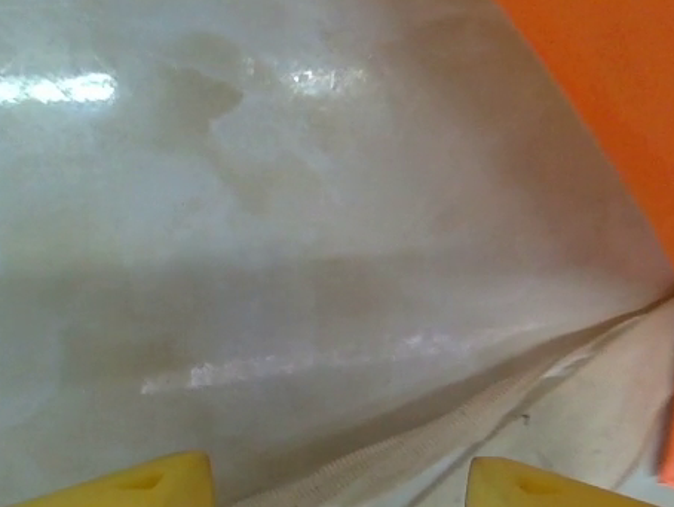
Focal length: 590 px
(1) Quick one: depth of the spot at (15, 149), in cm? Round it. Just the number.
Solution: 9
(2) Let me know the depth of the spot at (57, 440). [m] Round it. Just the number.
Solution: 0.11
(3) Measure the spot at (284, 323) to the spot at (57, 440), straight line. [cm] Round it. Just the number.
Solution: 5
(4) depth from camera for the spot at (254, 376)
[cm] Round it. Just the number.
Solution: 12
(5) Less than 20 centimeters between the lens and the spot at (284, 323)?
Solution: yes
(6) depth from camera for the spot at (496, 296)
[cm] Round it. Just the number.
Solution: 12
